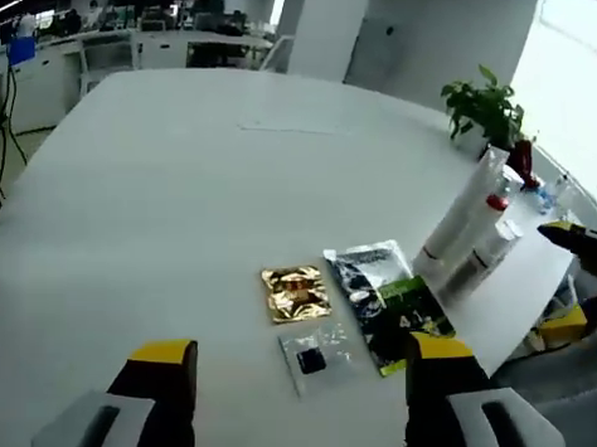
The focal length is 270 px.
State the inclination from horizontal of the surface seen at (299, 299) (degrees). 0 deg
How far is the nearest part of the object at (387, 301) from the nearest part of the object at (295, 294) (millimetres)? 19 mm
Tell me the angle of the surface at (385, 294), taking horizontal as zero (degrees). 1 deg
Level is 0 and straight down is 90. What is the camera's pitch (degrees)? 41 deg
